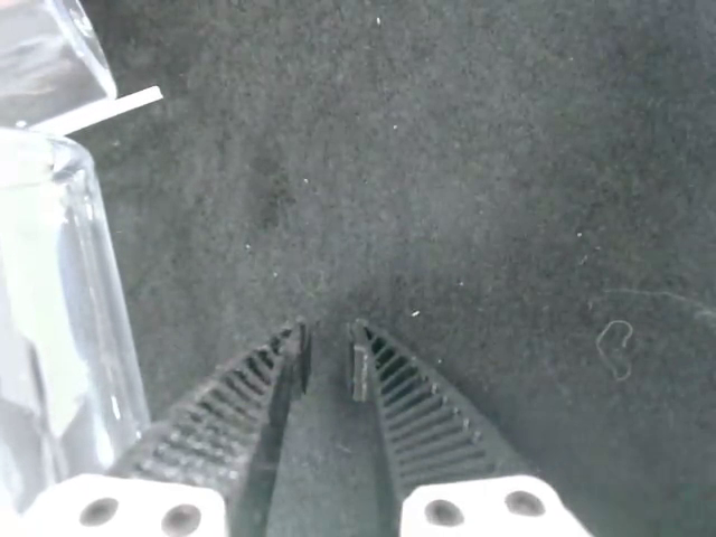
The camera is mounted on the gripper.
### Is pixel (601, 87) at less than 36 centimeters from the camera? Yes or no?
yes

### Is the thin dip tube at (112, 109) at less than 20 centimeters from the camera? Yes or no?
yes

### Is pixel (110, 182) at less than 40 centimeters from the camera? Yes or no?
yes

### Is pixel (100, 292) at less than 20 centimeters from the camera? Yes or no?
yes

